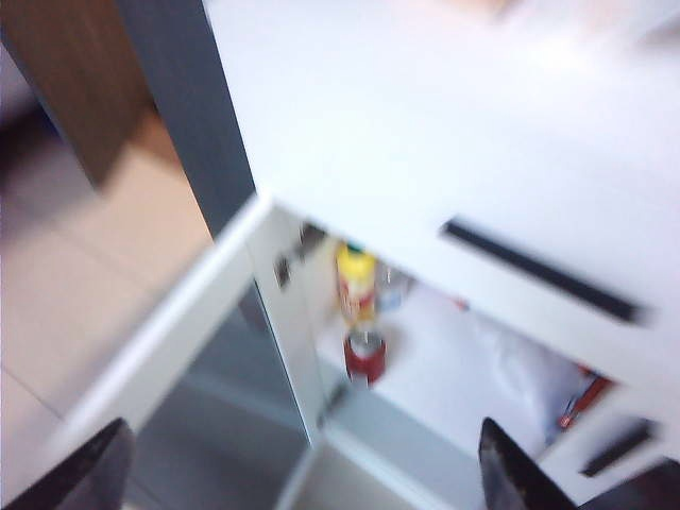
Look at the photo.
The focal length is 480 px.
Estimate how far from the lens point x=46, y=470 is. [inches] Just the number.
14.9
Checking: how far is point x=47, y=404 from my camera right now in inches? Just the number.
53.7
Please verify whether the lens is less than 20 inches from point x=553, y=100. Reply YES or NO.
YES
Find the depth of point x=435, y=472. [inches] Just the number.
44.9
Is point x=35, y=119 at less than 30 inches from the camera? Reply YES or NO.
NO
